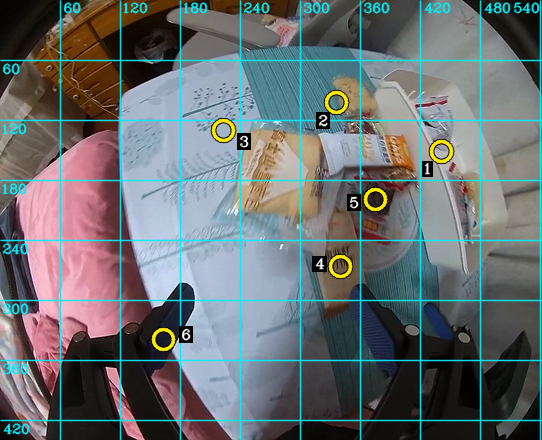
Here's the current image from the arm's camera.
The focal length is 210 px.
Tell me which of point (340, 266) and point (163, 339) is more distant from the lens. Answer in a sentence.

It would be point (340, 266).

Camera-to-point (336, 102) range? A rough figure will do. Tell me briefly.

Looks like 27 cm.

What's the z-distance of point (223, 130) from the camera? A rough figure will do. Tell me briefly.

Looks like 25 cm.

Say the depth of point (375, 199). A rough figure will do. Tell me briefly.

About 25 cm from the camera.

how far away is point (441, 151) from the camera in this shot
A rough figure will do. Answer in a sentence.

I'd estimate 29 cm.

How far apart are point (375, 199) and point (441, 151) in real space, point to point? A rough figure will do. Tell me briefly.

approx 25 cm

